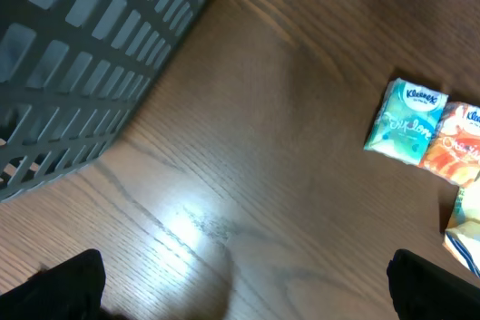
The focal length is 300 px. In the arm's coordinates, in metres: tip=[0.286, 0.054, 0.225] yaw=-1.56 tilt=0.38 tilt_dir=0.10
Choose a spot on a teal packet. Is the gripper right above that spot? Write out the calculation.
Teal packet: at (414, 104)
Where the gripper would land: (249, 178)
Gap right in the picture ≈ 0.158 m
Gap up in the picture ≈ 0.077 m
Picture right, in the arm's axes = (cos(yaw), sin(yaw)) = (cos(-1.56), sin(-1.56)) = (0.011, -1.000)
Picture up, in the arm's axes = (-sin(yaw), cos(yaw)) = (1.000, 0.011)
Move = gap right × picture right + gap up × picture up = 0.158 × (0.011, -1.000) + 0.077 × (1.000, 0.011) = (0.079, -0.157) m
New position = tip + move = (0.286, 0.054) + (0.079, -0.157) = (0.365, -0.103) m
Distance to move = √(0.079² + (-0.157)²) = 0.176 m
Lined up (within 0.02 m)? 0.176 ≥ 0.02, so no
